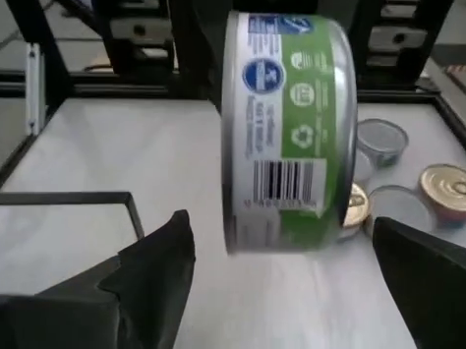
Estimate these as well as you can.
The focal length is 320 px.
Query: From this vantage point, how far off is the can at (x=289, y=133)? [centimeters] Answer in a sentence.
Result: The distance between the lens and the can at (x=289, y=133) is 8.0 centimetres.
Query: Give the lateral move that would center the gripper on the can at (x=289, y=133). [centimeters] Answer in a sentence.
Result: Measured sideways from the fingers, the position of the can at (x=289, y=133) is 0.3 centimetres left.
